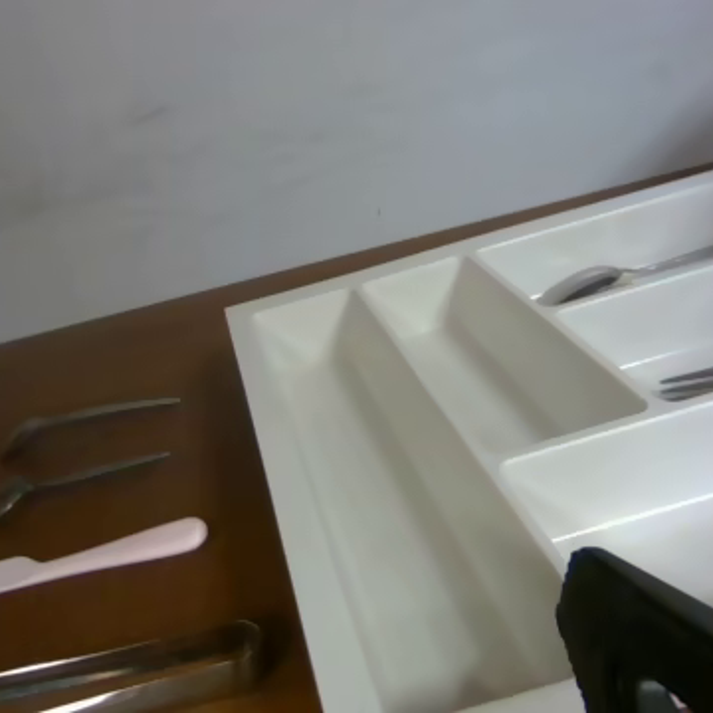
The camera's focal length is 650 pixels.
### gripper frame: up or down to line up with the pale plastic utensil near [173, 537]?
Down.

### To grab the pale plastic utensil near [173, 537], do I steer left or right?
left

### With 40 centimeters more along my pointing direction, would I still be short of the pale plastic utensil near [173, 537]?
No.

